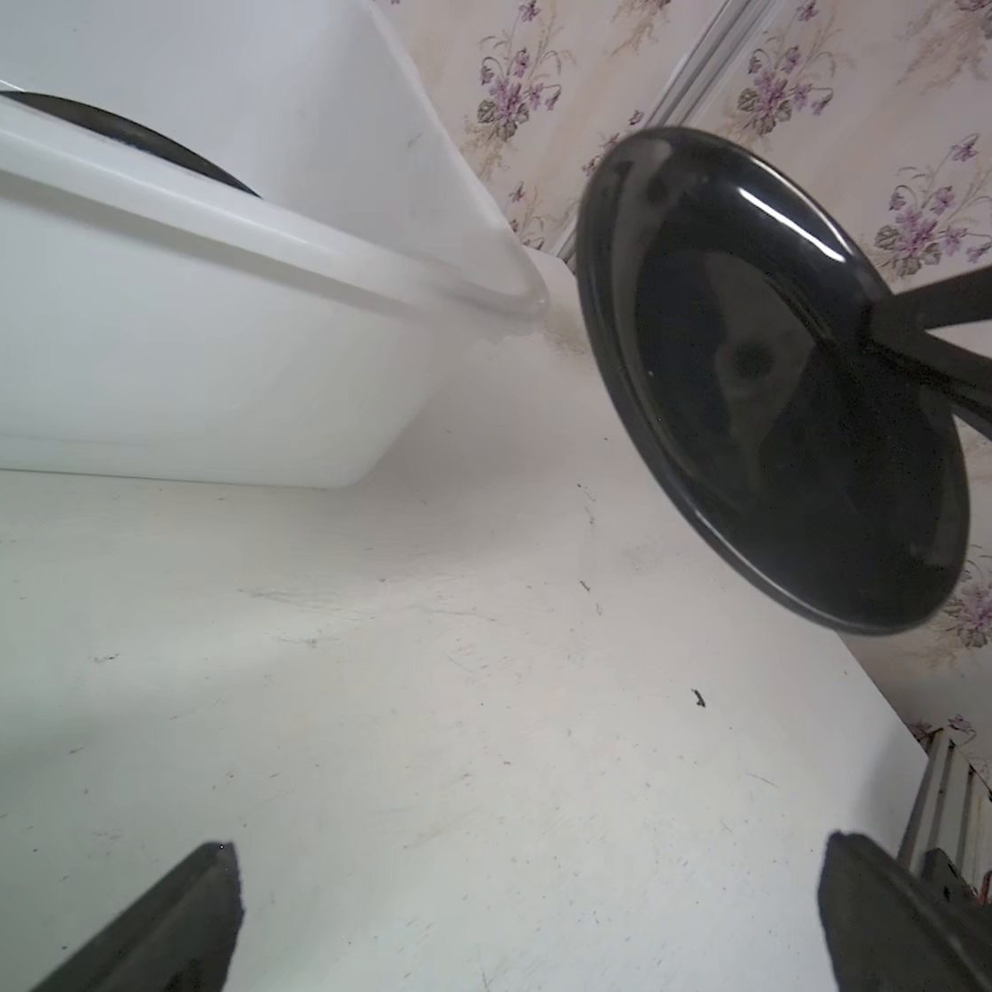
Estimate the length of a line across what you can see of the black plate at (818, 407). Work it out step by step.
Physical size: about 16.0 cm
Opposite edges: (640, 134), (897, 630)
Size in the image = sqrt((897 - 640)^2 + (630 - 134)^2) = 559 px
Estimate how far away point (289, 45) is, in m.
0.383
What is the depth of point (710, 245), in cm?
20.9
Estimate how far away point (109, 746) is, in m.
0.201
